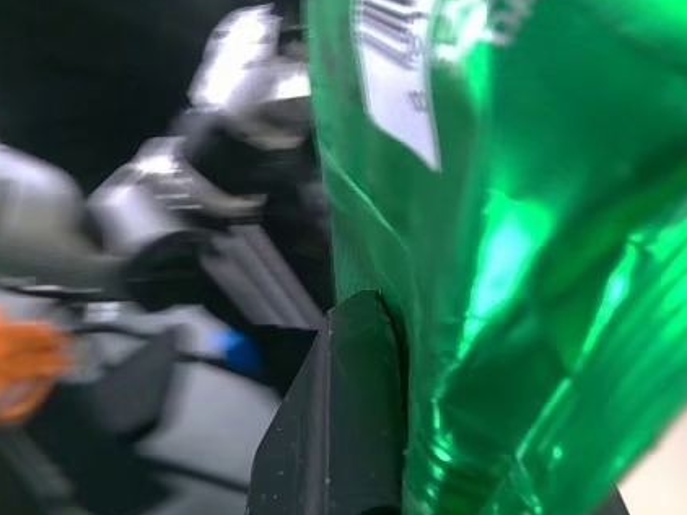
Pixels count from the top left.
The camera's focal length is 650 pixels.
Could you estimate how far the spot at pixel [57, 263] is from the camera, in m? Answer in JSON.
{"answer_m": 0.377}
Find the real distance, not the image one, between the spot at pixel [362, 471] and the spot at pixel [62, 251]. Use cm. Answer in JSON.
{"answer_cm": 35.7}
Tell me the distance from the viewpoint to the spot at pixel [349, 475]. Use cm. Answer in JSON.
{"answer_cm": 6.0}
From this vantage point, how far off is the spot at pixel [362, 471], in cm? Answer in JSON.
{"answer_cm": 6.0}
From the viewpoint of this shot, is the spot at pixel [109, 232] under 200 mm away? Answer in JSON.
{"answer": false}
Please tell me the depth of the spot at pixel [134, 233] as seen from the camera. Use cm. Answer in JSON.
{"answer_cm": 36.0}
